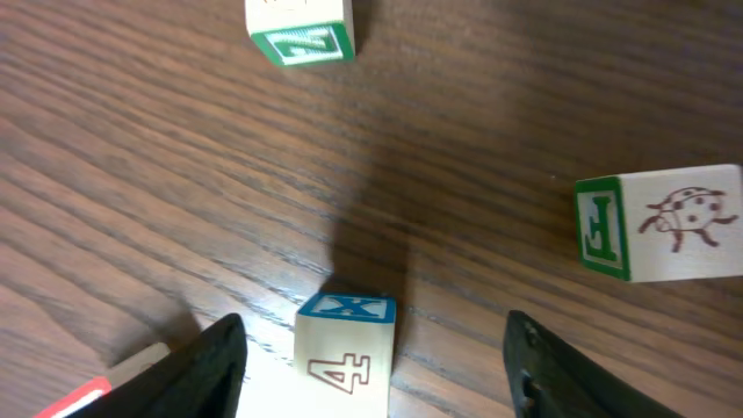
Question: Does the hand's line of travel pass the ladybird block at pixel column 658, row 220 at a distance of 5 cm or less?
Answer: No

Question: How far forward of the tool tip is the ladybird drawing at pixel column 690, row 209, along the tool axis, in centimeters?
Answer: 2.0 cm

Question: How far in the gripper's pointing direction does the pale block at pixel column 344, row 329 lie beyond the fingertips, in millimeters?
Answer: 13 mm

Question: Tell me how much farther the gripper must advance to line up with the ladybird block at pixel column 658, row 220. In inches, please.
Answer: 0.7 in

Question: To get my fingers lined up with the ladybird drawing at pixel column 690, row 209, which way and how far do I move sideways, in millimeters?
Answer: 86 mm to the right

